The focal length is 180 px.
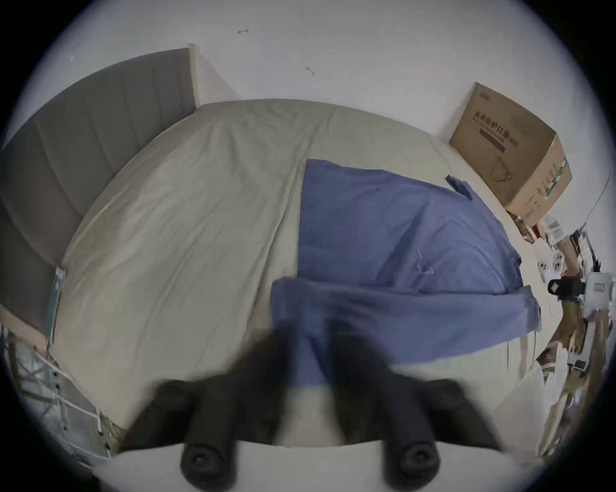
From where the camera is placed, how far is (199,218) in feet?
0.808

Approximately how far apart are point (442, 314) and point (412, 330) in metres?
0.056

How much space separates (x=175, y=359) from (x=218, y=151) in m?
0.420

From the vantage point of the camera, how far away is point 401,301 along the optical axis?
196 millimetres

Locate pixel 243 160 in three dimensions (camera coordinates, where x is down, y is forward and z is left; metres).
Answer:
(-0.181, 0.341, 0.135)

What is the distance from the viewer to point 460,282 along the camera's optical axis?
0.234 m

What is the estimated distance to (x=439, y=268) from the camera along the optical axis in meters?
0.243

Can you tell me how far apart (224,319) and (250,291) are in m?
0.044

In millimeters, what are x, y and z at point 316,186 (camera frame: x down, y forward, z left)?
(-106, 309, -14)

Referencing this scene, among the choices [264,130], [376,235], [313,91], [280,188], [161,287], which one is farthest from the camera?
[313,91]

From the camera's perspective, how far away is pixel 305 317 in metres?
0.180

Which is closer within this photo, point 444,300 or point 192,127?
point 444,300

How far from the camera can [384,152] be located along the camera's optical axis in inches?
17.55

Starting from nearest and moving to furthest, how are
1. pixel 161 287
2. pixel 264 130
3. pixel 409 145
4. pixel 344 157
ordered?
pixel 161 287 < pixel 344 157 < pixel 264 130 < pixel 409 145

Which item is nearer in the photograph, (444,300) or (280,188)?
(444,300)

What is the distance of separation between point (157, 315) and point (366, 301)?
0.252 metres

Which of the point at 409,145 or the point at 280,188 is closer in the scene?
the point at 280,188

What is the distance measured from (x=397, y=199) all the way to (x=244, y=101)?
0.837 meters

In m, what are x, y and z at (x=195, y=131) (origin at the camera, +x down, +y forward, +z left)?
(-0.369, 0.434, 0.361)

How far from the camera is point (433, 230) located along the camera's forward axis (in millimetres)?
294

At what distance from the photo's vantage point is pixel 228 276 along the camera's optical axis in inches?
8.01

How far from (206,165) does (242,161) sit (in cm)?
8.1

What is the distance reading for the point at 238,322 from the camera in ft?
0.577
